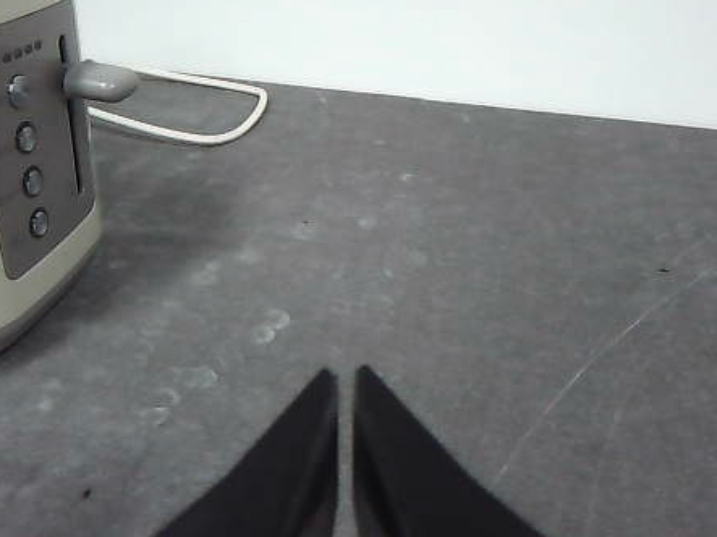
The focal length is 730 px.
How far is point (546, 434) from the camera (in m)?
0.32
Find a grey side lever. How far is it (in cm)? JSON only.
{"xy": [99, 81], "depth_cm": 33.9}
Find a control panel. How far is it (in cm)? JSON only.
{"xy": [29, 136], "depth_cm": 32.3}
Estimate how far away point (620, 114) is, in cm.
71.3
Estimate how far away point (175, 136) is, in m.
0.60
